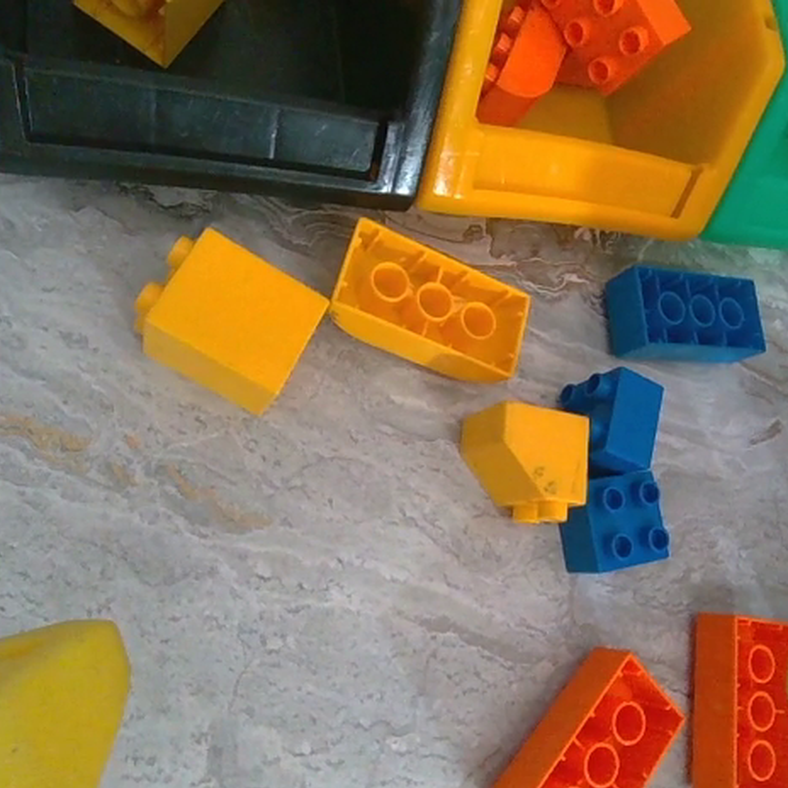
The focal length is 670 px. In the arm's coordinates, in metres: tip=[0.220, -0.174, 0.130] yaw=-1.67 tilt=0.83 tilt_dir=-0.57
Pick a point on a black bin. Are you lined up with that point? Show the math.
Black bin: at (335, 114)
Spot straight below the gripper: (283, 626)
Gap right in the image: about -0.004 m
Gap up in the image: about 0.139 m
Image right, in the arm's axes = (cos(yaw), sin(yaw)) = (cos(-1.67), sin(-1.67)) = (-0.099, -0.995)
Image up, in the arm's axes = (-sin(yaw), cos(yaw)) = (0.995, -0.099)
Move = gap right * image right + gap up * image up = -0.004 * (-0.099, -0.995) + 0.139 * (0.995, -0.099) = (0.139, -0.010) m
New position = tip + move = (0.220, -0.174) + (0.139, -0.010) = (0.359, -0.184) m
Length of the move = sqrt(0.139^2 + (-0.010)^2) = 0.139 m
Lined up (within 0.02 m)? 0.139 >= 0.02, so no
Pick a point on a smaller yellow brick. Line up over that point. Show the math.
Smaller yellow brick: at (230, 321)
Spot straight below the gripper: (283, 626)
Gap right in the image: about -0.026 m
Gap up in the image: about 0.078 m
Image right, in the arm's axes = (cos(yaw), sin(yaw)) = (cos(-1.67), sin(-1.67)) = (-0.099, -0.995)
Image up, in the arm's axes = (-sin(yaw), cos(yaw)) = (0.995, -0.099)
Move = gap right * image right + gap up * image up = -0.026 * (-0.099, -0.995) + 0.078 * (0.995, -0.099) = (0.080, 0.018) m
New position = tip + move = (0.220, -0.174) + (0.080, 0.018) = (0.300, -0.156) m
Length of the move = sqrt(0.080^2 + 0.018^2) = 0.082 m
Lined up already (within 0.02 m)? 0.082 >= 0.02, so no
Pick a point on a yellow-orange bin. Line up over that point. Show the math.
Yellow-orange bin: at (637, 160)
Spot straight below the gripper: (283, 626)
Gap right in the image: about 0.103 m
Gap up in the image: about 0.155 m
Image right, in the arm's axes = (cos(yaw), sin(yaw)) = (cos(-1.67), sin(-1.67)) = (-0.099, -0.995)
Image up, in the arm's axes = (-sin(yaw), cos(yaw)) = (0.995, -0.099)
Move = gap right * image right + gap up * image up = 0.103 * (-0.099, -0.995) + 0.155 * (0.995, -0.099) = (0.144, -0.118) m
New position = tip + move = (0.220, -0.174) + (0.144, -0.118) = (0.364, -0.292) m
Length of the move = sqrt(0.144^2 + (-0.118)^2) = 0.186 m
Lined up already (within 0.02 m)? 0.186 >= 0.02, so no
